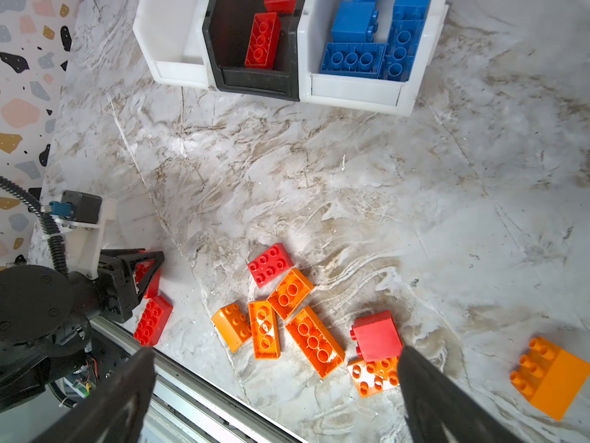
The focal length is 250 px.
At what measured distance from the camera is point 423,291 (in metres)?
0.266

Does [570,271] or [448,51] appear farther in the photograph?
[448,51]

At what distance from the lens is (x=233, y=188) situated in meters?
0.344

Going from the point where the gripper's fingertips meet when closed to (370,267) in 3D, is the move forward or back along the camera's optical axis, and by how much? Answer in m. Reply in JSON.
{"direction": "forward", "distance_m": 0.189}

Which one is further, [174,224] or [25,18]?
[25,18]

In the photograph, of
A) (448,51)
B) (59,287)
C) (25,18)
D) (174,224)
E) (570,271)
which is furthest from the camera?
(25,18)

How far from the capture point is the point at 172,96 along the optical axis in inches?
15.32

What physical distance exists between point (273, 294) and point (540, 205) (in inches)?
10.70

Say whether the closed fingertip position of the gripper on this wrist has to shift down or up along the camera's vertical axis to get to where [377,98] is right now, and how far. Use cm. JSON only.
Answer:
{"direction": "up", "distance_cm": 16.5}

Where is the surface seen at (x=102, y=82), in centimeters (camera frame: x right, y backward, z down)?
(-37.1, -44.7, -25.0)

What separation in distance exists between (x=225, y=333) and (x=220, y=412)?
0.116m

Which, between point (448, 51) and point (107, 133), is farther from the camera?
point (107, 133)

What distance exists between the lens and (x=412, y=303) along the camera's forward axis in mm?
268

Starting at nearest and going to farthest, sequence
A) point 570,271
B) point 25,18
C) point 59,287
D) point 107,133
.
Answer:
point 59,287 < point 570,271 < point 107,133 < point 25,18

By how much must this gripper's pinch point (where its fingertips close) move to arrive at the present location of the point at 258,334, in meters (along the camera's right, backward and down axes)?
(-0.039, -0.216, 0.083)

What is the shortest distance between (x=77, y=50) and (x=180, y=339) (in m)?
0.586

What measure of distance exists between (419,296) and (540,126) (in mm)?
185

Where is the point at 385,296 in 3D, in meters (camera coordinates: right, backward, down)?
(0.096, -0.277, 0.076)

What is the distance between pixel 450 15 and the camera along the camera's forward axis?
0.896 feet

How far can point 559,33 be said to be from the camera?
24.5 cm

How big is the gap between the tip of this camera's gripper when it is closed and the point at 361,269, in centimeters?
20.8

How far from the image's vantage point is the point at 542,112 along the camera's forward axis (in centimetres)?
24.5

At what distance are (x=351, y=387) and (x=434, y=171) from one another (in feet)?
0.772

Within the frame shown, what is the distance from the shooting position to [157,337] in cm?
36.0

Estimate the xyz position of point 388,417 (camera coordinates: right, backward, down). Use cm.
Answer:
(9.7, -26.9, 19.2)

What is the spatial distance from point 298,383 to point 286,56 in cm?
38.7

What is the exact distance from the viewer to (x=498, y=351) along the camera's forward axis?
0.245 meters
